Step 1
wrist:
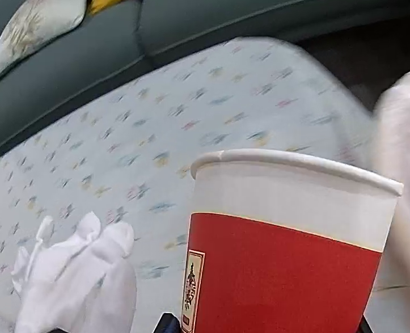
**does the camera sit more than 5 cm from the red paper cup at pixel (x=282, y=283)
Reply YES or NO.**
YES

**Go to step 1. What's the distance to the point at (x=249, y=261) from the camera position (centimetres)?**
Approx. 8.9 cm

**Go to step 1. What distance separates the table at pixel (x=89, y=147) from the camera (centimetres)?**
Approx. 41.9 cm

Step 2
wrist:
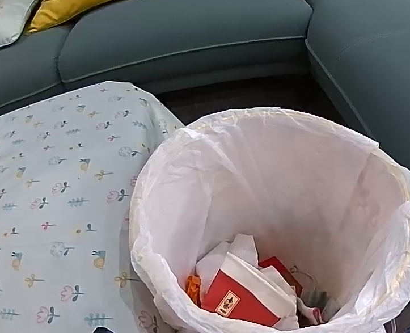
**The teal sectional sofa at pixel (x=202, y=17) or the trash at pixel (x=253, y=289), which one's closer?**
The trash

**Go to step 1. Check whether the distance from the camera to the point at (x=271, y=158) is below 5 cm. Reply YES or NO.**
NO

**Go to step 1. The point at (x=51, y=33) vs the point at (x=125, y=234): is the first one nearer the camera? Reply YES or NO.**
NO

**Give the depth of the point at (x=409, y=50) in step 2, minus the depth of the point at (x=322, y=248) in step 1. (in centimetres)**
52.6 cm

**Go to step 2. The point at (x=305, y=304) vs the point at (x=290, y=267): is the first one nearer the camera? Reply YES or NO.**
YES

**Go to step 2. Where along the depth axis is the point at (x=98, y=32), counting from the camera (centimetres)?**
Approx. 89.5 cm

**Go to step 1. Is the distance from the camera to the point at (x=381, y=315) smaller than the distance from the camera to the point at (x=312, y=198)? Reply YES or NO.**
NO

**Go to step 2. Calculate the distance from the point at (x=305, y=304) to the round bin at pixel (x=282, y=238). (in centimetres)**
Approx. 9.7 cm

